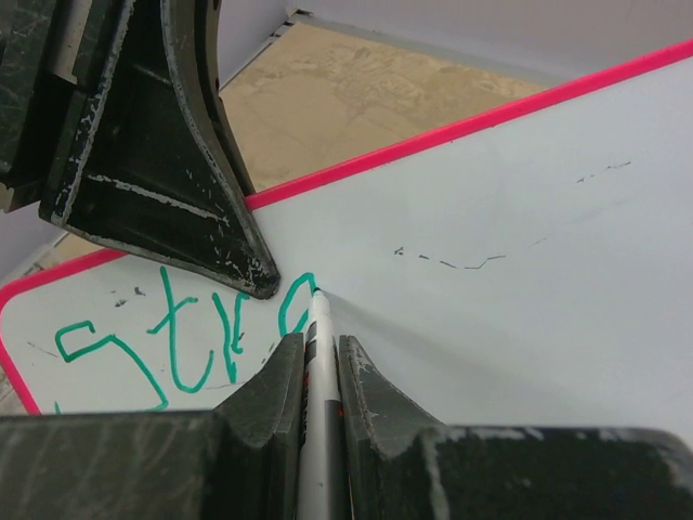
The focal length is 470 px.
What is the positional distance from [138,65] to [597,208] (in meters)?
0.16

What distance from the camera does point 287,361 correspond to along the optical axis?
0.373ft

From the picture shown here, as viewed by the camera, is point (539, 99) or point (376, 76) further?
point (376, 76)

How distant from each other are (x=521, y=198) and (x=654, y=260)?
0.05m

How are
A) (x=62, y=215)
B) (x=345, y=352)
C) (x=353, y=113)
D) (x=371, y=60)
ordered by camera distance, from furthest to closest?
(x=371, y=60)
(x=353, y=113)
(x=62, y=215)
(x=345, y=352)

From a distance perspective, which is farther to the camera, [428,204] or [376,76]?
[376,76]

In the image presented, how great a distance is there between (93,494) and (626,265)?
0.17m

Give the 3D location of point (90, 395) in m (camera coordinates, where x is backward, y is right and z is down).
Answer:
(-0.174, -0.097, 0.052)

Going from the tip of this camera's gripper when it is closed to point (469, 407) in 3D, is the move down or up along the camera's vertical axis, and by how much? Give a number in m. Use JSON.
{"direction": "down", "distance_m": 0.023}

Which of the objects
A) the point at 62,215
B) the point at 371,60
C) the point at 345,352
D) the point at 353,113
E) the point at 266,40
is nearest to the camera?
the point at 345,352

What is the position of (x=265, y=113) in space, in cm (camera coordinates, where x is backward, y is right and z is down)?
(-60.8, -10.5, -19.0)

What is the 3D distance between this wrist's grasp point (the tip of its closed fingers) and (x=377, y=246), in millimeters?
43

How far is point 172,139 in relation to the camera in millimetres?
153

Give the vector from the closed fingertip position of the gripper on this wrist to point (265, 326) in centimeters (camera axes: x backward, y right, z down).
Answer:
(-2.5, -2.3, -0.4)

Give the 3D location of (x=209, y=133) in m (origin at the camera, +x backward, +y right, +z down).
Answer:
(-0.157, -0.046, -0.042)

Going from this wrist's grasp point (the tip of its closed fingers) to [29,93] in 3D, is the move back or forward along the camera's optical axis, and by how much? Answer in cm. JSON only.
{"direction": "back", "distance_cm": 1.8}

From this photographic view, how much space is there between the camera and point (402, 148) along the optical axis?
0.537 feet

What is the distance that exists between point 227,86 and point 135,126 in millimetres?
562

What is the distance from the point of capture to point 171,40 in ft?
0.45

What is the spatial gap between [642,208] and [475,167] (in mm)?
57

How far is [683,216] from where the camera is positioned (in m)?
0.16

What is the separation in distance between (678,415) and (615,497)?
6.25 inches

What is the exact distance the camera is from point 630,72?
0.15 metres

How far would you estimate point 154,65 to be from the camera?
144mm

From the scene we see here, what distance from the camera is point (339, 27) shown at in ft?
2.19

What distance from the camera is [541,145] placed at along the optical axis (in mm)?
159

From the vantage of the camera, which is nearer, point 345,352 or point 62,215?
point 345,352
